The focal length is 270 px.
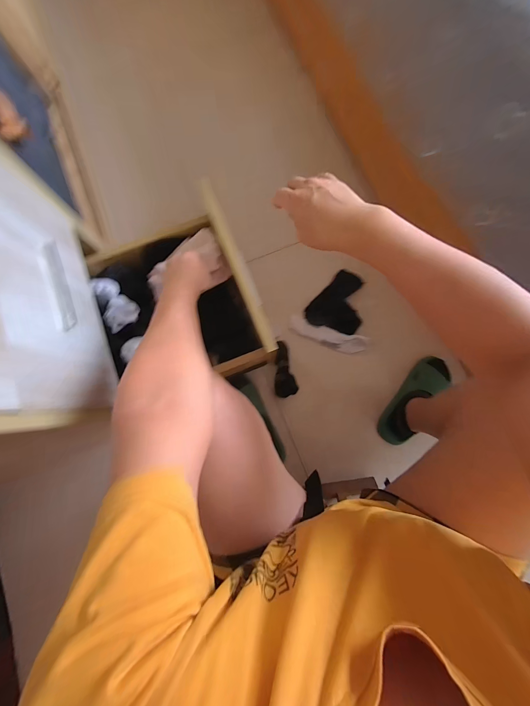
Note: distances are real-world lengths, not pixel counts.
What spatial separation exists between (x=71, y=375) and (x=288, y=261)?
23.92 inches

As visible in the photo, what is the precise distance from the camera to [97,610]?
14.6cm

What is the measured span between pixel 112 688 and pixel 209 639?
52 mm

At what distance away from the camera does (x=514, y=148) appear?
0.437m

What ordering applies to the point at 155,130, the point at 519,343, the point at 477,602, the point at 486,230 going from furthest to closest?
1. the point at 155,130
2. the point at 486,230
3. the point at 519,343
4. the point at 477,602

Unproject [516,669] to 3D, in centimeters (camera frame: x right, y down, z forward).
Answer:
(13.5, 17.0, 14.7)

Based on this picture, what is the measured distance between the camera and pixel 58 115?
792 millimetres

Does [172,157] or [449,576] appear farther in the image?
[172,157]

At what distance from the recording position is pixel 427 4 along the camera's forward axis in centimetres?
49.5

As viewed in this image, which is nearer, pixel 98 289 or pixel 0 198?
pixel 0 198

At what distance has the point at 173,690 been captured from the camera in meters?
0.132

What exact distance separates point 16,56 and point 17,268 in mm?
808

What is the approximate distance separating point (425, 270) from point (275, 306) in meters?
0.583

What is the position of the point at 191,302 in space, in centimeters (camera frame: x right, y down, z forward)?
(-10.1, -6.9, 37.3)

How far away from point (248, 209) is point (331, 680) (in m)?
0.907

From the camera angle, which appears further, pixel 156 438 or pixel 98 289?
pixel 98 289

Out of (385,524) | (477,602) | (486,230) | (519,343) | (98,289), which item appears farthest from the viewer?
(98,289)

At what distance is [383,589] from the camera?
0.207 metres

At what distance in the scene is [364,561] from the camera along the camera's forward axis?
0.759 ft

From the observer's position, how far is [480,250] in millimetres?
533

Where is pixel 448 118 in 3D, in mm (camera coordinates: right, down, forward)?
(355, -455, 530)

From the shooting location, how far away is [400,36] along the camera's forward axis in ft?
1.809

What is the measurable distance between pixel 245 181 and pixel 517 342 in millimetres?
784
